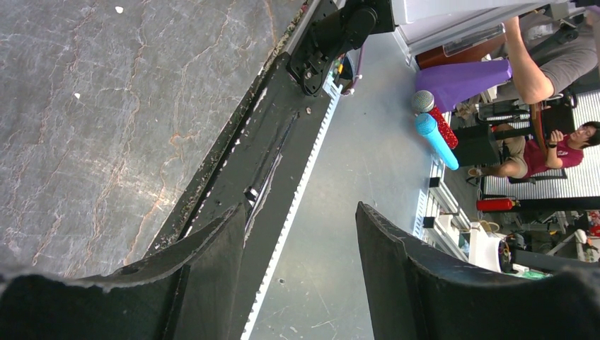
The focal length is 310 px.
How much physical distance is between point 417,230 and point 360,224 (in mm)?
618

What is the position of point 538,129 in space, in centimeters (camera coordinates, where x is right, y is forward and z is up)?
(218.6, 283.8, 39.4)

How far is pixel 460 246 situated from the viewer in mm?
868

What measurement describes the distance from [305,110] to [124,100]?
0.822ft

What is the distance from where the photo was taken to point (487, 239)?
87.9 cm

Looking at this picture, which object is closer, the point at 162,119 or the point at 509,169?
the point at 162,119

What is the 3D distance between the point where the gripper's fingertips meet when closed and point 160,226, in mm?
206

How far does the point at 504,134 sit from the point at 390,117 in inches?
131.30

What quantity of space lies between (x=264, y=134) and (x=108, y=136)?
0.591 ft

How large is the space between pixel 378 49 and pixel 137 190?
0.574 m

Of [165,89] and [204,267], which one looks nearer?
[204,267]

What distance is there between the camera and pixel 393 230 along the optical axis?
0.107m

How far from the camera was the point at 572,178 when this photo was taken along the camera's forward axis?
3456 mm

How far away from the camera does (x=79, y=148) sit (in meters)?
0.257

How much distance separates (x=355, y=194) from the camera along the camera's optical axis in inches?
21.11

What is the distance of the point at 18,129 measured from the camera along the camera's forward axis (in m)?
0.231

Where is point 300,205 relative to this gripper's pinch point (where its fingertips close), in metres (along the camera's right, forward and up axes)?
(-0.005, 0.286, -0.030)

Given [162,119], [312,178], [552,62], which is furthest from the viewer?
[552,62]

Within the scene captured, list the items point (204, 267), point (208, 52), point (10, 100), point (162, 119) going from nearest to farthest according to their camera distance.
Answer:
point (204, 267) → point (10, 100) → point (162, 119) → point (208, 52)

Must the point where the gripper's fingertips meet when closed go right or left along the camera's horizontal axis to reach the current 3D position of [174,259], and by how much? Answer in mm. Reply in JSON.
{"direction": "left", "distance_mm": 33}

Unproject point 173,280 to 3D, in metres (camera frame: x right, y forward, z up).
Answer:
(-0.028, 0.065, -0.023)

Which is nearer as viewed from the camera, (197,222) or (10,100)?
(10,100)

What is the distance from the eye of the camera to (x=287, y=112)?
44.1 cm

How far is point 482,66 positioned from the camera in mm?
703

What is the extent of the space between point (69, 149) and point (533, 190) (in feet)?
15.009

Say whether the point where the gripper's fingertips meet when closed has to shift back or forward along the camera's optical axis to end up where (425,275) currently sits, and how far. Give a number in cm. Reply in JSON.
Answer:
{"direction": "back", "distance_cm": 8.3}

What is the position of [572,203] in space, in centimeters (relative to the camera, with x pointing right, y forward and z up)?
(307.6, 348.6, -37.0)
